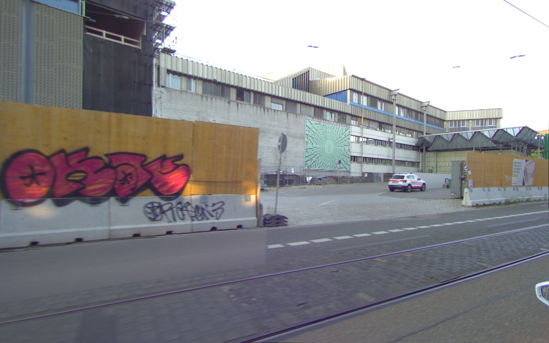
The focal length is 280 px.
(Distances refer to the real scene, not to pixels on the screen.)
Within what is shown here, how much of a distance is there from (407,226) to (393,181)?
17.7 m

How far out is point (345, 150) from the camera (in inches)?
1642

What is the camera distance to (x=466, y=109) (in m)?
62.5

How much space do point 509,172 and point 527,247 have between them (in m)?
16.3

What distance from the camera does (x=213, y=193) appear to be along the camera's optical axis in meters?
8.34

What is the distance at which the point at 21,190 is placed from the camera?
20.1 ft

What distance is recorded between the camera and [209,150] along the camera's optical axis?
8.12 metres

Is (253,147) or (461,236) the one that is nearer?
(461,236)

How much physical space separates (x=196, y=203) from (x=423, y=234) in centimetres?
627

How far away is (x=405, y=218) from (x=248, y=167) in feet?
20.6

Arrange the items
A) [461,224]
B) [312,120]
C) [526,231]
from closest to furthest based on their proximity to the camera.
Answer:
[526,231]
[461,224]
[312,120]

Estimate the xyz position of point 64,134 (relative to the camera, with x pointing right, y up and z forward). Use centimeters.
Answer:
(-487, 87, 646)

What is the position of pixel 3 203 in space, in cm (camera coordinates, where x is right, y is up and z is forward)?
(-580, -60, 599)

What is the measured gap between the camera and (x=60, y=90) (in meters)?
20.2

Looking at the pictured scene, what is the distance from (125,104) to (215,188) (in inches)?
760

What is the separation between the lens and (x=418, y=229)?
26.8 feet

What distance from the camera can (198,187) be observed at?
8.07 m

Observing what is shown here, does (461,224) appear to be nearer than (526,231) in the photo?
No

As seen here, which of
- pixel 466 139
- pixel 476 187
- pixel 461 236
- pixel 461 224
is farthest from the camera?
pixel 466 139

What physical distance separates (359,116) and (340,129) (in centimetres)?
544

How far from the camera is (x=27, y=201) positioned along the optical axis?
6.22 m

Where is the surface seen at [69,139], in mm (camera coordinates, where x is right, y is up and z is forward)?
(-4779, 766, 6508)

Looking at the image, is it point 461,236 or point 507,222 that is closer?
point 461,236
